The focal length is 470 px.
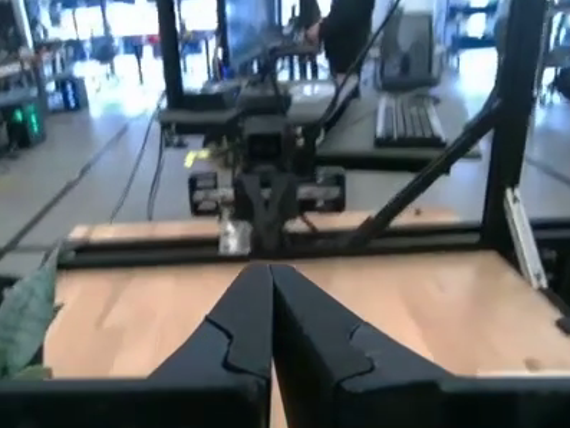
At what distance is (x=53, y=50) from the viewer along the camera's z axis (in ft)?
15.038

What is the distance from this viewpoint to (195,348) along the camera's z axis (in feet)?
0.213

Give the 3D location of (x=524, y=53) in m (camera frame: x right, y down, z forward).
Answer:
(0.324, -0.219, 0.668)

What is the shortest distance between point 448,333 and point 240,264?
1.053 feet

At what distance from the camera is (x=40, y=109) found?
4.674 meters

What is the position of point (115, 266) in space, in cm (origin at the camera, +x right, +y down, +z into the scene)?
(-28.3, 8.8, 75.2)

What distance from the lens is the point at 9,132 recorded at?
4457mm

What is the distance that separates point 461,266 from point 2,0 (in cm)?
507.4

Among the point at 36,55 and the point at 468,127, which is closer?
the point at 468,127

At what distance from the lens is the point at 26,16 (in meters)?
4.351

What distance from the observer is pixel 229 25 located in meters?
1.176

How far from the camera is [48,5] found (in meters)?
4.389

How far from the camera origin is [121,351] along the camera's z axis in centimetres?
56.2

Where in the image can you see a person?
(351, 7)

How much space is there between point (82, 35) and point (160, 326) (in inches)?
190.33

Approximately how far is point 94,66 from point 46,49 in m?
0.505

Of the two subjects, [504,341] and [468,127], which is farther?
[468,127]

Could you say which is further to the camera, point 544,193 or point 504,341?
point 544,193
